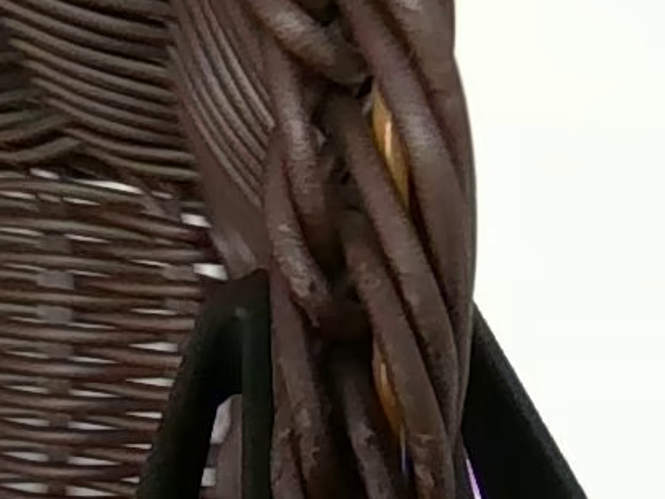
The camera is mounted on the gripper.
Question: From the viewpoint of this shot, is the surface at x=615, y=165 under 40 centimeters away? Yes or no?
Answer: Yes.

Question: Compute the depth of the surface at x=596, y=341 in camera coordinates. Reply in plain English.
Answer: Roughly 26.7 centimeters.

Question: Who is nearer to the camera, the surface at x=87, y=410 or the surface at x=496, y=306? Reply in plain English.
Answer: The surface at x=87, y=410 is closest.

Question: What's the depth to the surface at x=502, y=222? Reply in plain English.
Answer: 26.9 centimeters from the camera.

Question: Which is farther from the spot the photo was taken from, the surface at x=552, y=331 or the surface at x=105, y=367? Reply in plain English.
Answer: The surface at x=552, y=331 is the farther one.

